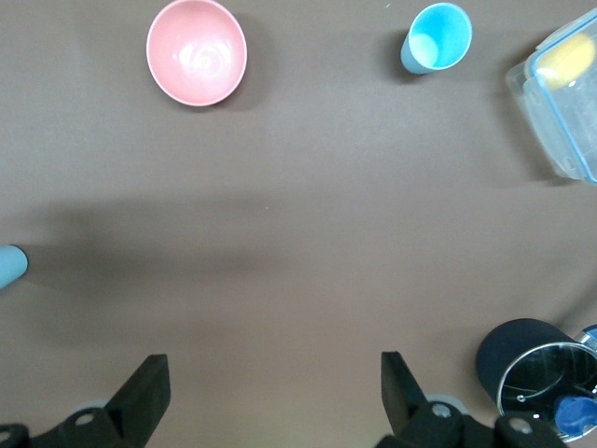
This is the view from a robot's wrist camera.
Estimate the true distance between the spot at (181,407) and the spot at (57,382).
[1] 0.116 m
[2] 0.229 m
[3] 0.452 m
2
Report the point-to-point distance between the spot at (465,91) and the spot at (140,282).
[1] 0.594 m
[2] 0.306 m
1
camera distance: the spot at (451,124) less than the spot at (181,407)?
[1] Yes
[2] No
1
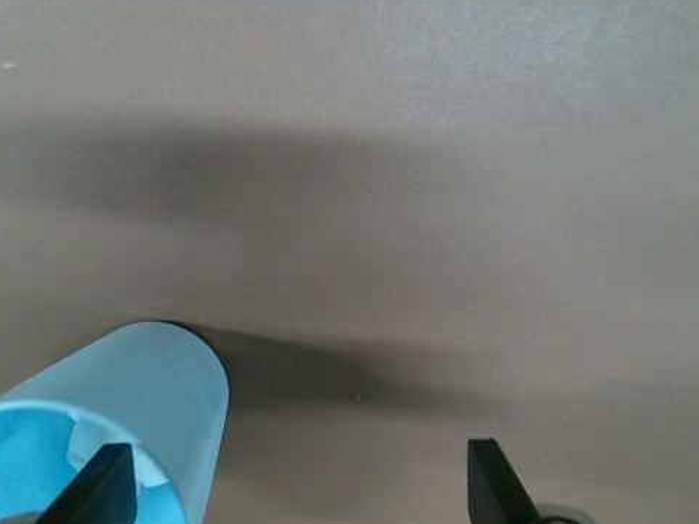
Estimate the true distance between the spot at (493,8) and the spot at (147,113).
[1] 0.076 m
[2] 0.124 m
2
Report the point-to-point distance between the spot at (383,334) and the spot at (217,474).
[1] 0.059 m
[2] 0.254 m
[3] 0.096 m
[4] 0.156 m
3
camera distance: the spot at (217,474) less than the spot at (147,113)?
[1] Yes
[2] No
2
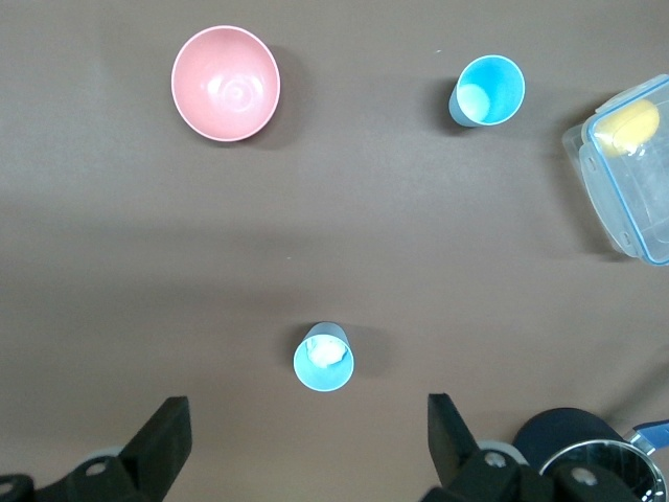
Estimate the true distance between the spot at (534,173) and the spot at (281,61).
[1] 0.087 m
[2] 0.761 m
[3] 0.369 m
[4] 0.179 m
3
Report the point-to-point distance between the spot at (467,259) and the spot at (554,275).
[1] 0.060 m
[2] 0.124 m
2
